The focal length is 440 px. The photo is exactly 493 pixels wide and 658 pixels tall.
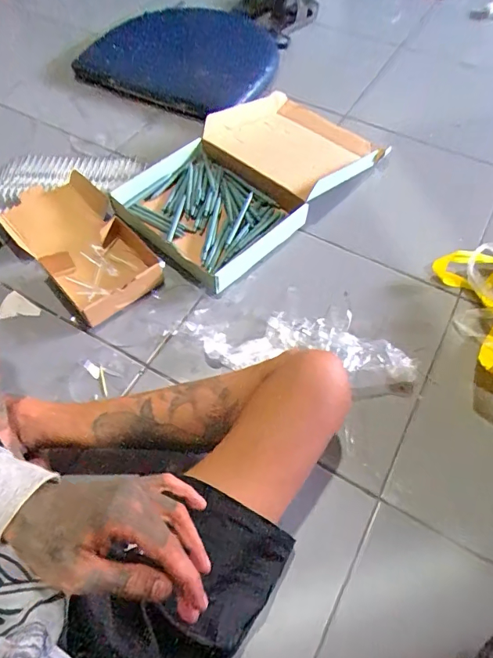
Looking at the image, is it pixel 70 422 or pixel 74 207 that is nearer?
pixel 70 422

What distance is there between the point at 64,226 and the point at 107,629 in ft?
2.182

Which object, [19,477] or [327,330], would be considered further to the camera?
[327,330]

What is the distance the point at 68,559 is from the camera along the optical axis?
305 millimetres

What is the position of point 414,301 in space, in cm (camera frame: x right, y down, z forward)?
(30.8, -5.0, 79.9)

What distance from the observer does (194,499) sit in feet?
1.275

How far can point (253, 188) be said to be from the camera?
88.7 centimetres

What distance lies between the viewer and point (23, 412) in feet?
1.878

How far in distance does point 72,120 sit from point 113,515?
932mm

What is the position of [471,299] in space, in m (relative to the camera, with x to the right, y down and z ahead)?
(0.397, -0.052, 0.769)

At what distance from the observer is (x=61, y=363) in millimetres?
703

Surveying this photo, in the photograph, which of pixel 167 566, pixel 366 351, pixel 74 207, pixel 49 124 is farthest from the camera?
pixel 49 124

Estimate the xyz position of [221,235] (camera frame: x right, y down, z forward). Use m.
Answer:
(-0.049, -0.180, 0.837)

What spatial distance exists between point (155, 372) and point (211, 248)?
0.263 meters

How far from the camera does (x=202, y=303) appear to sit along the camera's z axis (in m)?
0.754

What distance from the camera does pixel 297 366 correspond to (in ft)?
1.772

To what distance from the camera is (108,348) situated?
715 mm

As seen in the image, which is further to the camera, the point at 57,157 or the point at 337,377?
the point at 57,157

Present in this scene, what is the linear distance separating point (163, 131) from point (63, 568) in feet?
3.018

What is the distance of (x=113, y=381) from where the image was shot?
2.254 feet

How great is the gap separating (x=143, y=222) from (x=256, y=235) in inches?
8.49

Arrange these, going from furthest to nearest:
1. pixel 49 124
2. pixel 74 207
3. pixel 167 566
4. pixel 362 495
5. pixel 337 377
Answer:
pixel 49 124 → pixel 74 207 → pixel 362 495 → pixel 337 377 → pixel 167 566

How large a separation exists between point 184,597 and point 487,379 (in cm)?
53.8
